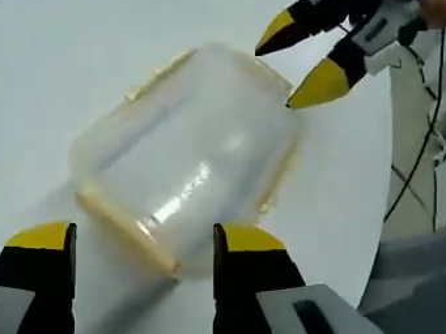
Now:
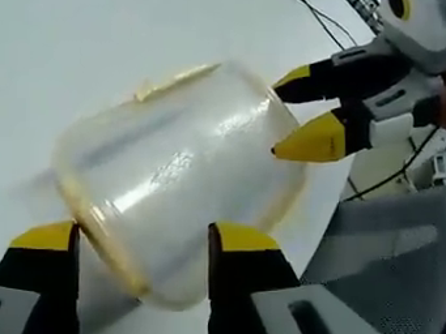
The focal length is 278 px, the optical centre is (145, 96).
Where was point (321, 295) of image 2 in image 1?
on the gripper
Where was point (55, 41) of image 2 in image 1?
[19, 174]
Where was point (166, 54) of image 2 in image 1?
[159, 146]
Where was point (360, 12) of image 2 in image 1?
out of view
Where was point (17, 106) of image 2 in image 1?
out of view
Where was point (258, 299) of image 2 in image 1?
on the gripper
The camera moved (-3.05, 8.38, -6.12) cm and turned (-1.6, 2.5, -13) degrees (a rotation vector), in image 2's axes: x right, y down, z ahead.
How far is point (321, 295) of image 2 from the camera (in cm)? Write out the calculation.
In image 1: it moves with the camera, so can't triangulate
Estimated depth: about 4.7 cm
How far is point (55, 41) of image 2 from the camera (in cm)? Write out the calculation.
In image 1: (19, 174)
Lens distortion: too large to triangulate
Estimated depth: about 25.1 cm
